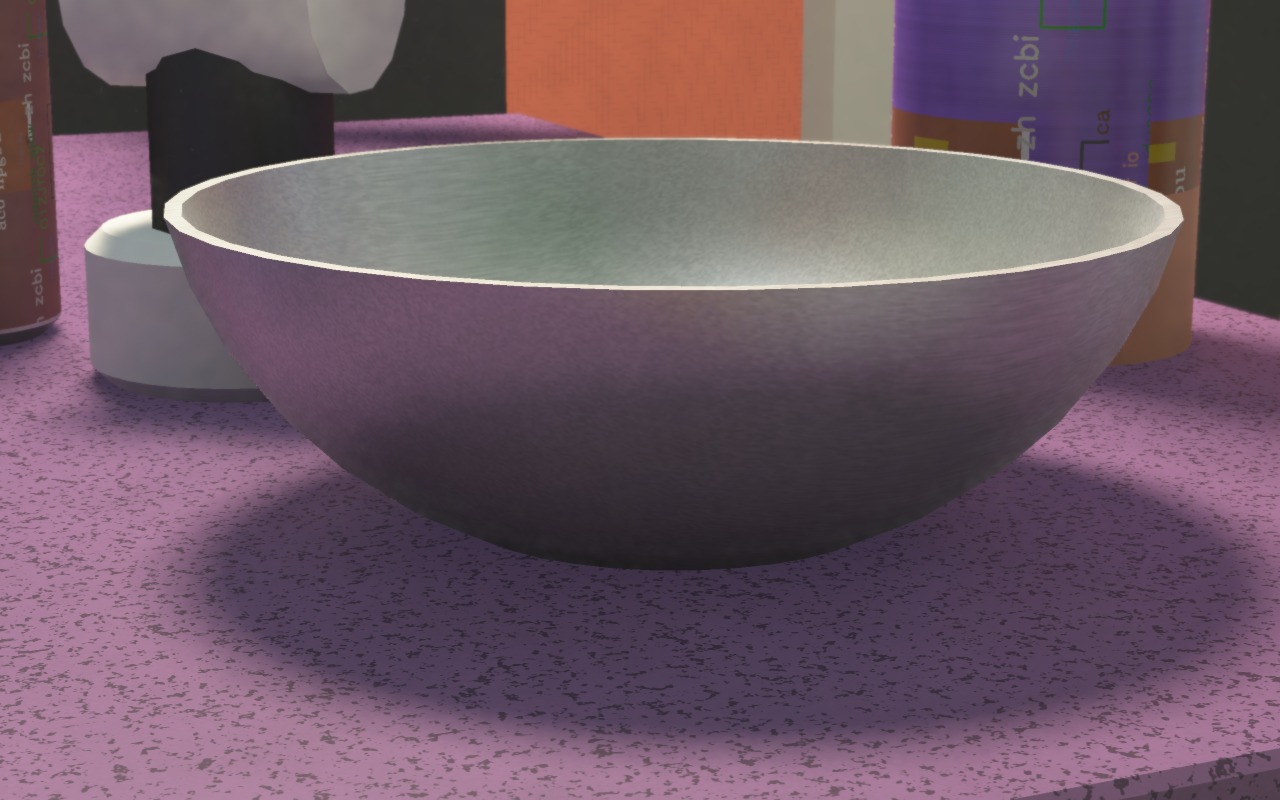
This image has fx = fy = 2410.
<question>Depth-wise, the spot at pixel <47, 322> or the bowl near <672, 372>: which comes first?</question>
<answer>The bowl near <672, 372>.</answer>
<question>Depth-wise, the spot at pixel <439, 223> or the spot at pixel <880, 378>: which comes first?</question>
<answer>The spot at pixel <880, 378>.</answer>
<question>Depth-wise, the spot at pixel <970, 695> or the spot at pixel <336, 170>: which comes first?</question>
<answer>The spot at pixel <970, 695>.</answer>
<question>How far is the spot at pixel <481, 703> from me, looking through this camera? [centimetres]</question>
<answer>About 35.0 cm.</answer>
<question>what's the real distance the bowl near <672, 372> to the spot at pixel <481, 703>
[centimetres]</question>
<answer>About 5.6 cm.</answer>
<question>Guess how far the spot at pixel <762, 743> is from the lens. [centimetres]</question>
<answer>About 33.5 cm.</answer>
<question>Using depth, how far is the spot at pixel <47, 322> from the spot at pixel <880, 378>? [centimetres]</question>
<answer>About 29.8 cm.</answer>
